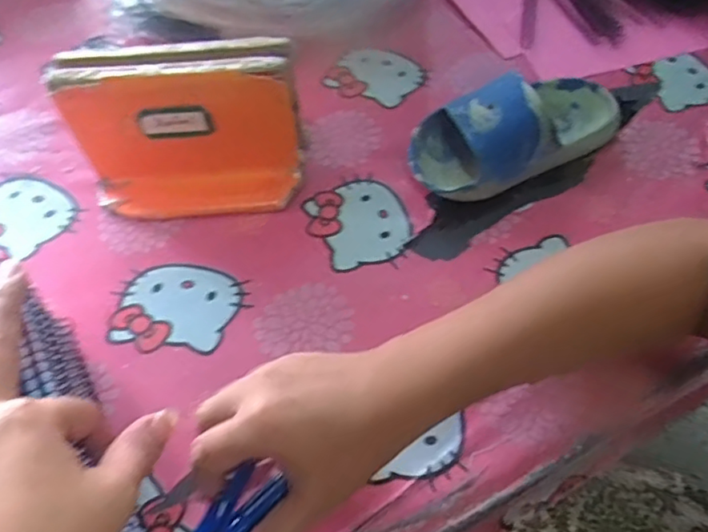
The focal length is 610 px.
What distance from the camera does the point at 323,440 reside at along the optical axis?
29.4cm

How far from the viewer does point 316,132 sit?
51.7 cm

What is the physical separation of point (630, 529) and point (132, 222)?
0.46m

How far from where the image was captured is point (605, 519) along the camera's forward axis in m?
0.49

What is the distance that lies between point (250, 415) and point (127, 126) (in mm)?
242

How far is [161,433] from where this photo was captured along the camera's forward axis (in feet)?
0.94

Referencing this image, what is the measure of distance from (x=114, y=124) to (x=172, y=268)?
108 mm

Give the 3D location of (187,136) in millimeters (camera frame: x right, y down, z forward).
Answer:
(-120, -93, 439)

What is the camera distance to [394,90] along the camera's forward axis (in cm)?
53.9

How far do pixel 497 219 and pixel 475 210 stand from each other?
19 millimetres

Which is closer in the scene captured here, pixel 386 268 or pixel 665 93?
pixel 386 268

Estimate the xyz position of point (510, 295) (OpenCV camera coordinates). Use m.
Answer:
(0.085, 0.016, 0.334)

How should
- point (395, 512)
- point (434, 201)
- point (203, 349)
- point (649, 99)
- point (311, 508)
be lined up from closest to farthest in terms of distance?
point (311, 508) → point (395, 512) → point (203, 349) → point (434, 201) → point (649, 99)

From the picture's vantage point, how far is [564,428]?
37.4 cm

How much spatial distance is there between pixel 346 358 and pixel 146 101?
0.23 m

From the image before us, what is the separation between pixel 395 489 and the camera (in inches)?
14.07

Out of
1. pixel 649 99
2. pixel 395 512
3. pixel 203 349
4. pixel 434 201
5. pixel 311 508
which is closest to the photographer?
pixel 311 508

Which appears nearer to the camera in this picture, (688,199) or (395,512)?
(395,512)

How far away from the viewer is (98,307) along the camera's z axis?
43.0 centimetres

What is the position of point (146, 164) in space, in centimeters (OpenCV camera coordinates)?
(-15.4, -7.5, 45.4)

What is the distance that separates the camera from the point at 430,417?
314mm

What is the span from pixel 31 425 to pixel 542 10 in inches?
22.57

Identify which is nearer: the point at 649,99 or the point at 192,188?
the point at 192,188
